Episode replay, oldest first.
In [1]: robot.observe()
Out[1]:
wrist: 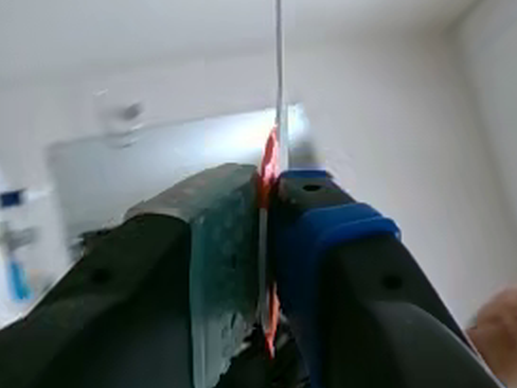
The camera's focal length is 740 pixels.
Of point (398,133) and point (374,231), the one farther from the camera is point (398,133).
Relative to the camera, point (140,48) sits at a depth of 2.4 m.
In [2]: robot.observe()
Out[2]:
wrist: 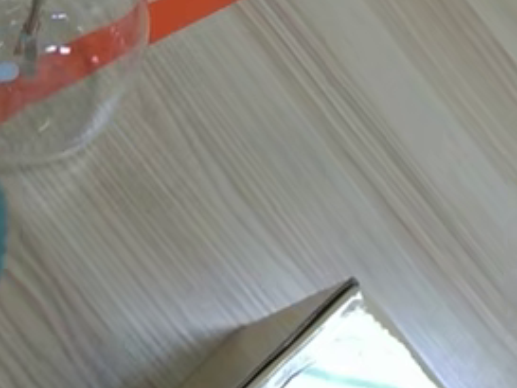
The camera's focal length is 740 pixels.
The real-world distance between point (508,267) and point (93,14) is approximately 0.3 m.
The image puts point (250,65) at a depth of 0.4 m.
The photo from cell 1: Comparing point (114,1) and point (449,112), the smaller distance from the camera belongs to point (114,1).
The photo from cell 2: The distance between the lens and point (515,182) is 0.5 m.
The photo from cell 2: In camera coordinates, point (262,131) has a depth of 0.4 m.
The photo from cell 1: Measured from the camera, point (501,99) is 2.6 m away.
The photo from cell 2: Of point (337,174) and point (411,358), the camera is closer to point (411,358).
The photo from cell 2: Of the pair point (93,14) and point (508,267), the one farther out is point (508,267).
